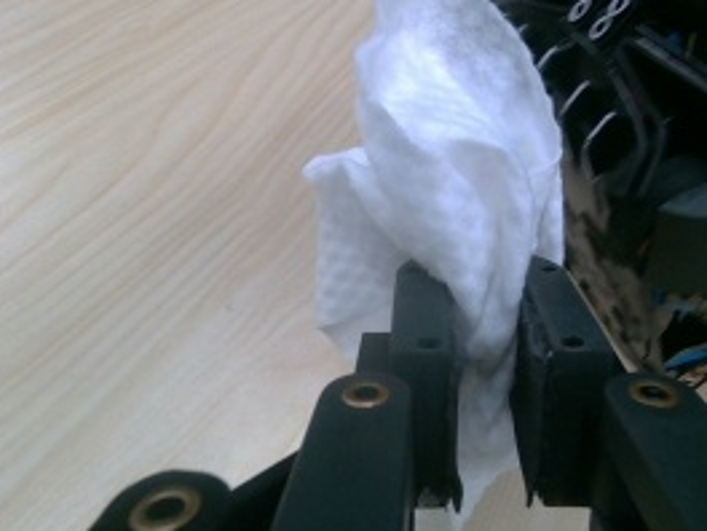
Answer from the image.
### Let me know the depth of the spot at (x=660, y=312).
5.5 inches

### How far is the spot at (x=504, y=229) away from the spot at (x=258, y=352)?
5.8 inches

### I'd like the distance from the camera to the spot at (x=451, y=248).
3.6 inches

